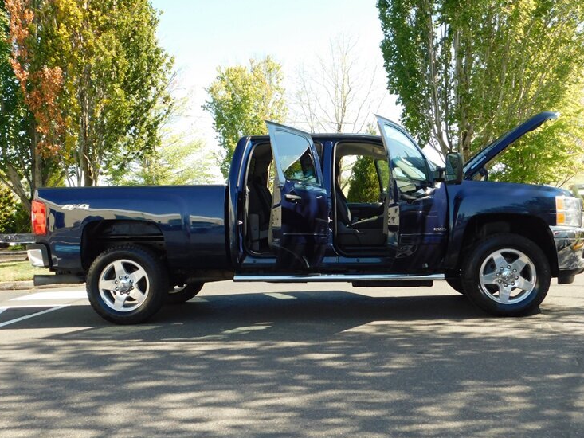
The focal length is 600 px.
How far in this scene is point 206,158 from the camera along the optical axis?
39543 mm

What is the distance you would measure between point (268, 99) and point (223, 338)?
105 ft

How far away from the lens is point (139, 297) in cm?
656

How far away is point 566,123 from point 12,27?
19.0 meters

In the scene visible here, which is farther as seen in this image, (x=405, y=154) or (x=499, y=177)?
(x=499, y=177)

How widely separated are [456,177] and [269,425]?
386 cm

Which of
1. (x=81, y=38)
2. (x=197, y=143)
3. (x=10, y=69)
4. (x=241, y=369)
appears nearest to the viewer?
(x=241, y=369)

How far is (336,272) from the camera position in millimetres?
6460

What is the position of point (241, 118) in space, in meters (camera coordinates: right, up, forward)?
(-3.05, 6.03, 35.73)

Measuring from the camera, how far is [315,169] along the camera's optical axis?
642cm

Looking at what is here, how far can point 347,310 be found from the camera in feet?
23.6

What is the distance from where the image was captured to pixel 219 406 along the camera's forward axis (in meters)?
3.77

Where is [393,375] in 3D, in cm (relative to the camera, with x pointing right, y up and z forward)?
(75, -115, 438)

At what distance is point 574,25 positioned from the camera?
17.2m

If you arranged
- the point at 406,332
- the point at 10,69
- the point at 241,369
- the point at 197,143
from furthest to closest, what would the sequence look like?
the point at 197,143, the point at 10,69, the point at 406,332, the point at 241,369

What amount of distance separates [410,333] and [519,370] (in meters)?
1.49

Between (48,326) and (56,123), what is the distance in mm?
12673

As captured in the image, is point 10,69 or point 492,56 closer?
point 492,56

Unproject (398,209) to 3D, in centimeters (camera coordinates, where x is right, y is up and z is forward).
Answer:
(111, 10, 622)

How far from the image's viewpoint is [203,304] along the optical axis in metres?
8.04

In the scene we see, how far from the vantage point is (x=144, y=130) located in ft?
66.3

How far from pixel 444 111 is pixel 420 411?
1718 cm

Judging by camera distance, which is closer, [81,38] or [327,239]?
[327,239]
